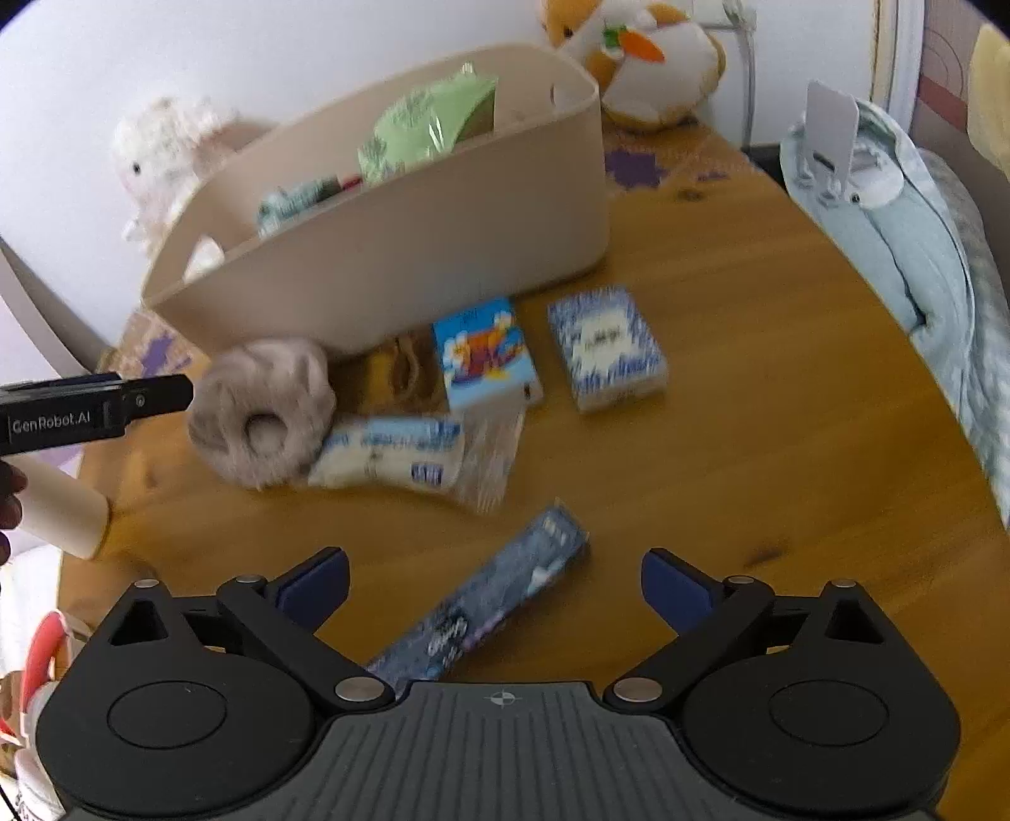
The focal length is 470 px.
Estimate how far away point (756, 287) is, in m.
0.25
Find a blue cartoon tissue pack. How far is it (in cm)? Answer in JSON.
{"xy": [486, 353], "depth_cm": 24.3}
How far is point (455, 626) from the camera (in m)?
0.18
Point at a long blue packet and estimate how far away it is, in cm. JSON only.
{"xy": [486, 612], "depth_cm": 18.0}
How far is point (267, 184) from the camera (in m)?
0.33
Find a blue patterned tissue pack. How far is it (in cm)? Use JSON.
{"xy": [605, 348], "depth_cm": 22.8}
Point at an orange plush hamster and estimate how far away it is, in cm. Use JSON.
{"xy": [638, 57], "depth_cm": 28.6}
